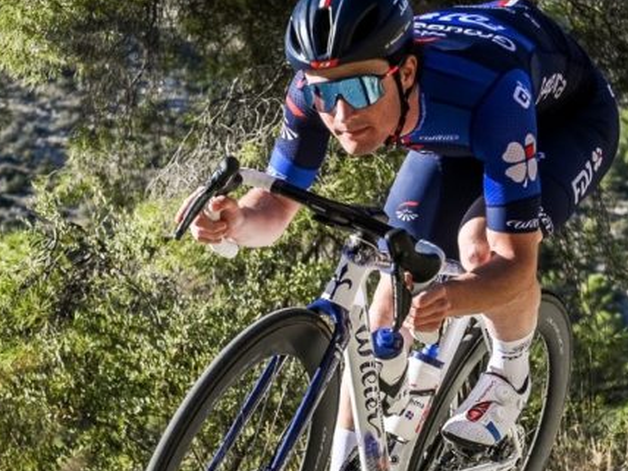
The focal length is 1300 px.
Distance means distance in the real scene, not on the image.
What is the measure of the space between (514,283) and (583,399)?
6625 millimetres

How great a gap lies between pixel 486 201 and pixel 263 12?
7.85 m

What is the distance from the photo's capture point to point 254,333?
123 inches

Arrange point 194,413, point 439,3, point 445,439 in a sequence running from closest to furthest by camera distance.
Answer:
1. point 194,413
2. point 445,439
3. point 439,3

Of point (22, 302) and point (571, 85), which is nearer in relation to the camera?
point (571, 85)

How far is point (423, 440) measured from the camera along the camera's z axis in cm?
392

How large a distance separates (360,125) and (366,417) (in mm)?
771

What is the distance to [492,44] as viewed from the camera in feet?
11.9

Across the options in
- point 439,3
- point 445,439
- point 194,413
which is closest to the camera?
point 194,413

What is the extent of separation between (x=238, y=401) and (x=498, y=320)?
100 cm

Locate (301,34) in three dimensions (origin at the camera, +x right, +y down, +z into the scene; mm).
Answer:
(-31, -503, 3276)

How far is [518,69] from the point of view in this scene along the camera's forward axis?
358 centimetres

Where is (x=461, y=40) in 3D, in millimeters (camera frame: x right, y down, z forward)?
(414, -547, 3651)

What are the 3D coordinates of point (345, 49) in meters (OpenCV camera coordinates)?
(0.08, -0.46, 3.21)

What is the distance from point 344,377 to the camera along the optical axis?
341 cm

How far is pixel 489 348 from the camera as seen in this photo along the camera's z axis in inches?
165

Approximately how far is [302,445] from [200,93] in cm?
933

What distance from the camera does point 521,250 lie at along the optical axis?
11.2 ft

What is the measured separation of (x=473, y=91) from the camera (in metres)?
3.48

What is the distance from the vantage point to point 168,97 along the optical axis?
38.9ft

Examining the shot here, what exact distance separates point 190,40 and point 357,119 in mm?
8185

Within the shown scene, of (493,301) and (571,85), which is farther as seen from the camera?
(571,85)

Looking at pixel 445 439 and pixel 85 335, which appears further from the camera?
pixel 85 335
